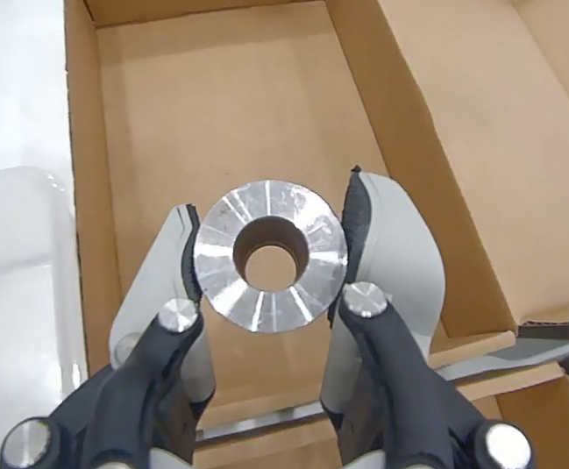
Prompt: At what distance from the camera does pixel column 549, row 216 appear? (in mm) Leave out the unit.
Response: 263

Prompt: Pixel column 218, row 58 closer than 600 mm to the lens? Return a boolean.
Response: true

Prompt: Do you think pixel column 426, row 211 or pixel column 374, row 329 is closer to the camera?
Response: pixel column 374, row 329

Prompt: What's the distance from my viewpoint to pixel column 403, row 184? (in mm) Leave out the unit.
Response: 295

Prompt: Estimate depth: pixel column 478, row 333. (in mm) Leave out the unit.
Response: 242

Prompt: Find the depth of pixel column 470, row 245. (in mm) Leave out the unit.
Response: 239

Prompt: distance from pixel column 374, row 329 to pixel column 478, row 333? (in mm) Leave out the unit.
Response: 186

